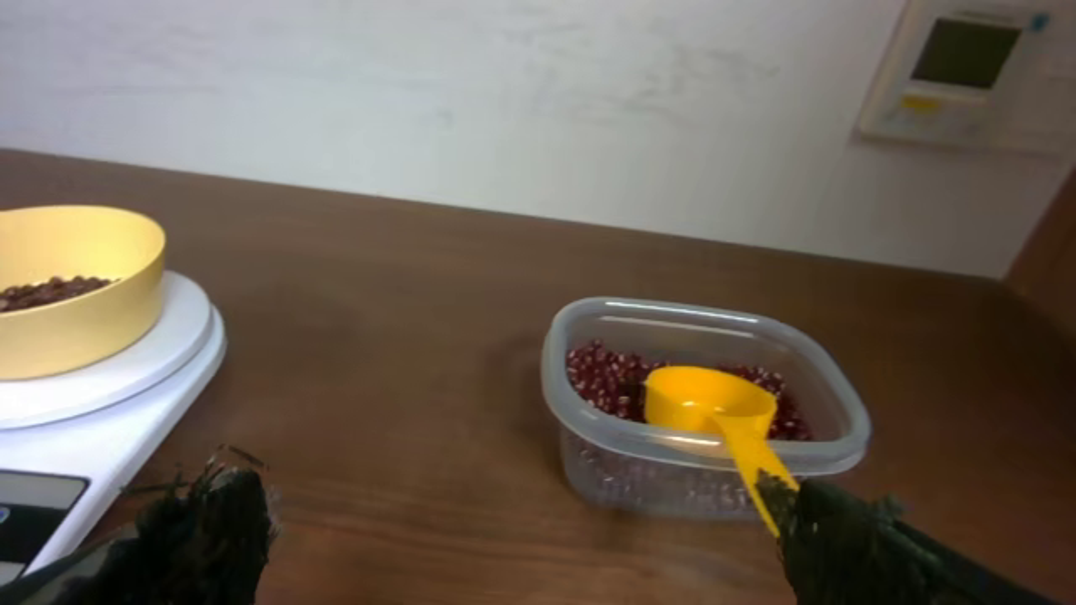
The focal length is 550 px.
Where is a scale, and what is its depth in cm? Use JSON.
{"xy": [88, 419], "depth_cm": 26.9}
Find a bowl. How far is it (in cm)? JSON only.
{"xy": [64, 242], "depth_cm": 32.4}
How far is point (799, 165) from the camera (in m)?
0.577
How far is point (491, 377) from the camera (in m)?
0.372
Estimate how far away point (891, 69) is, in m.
0.519
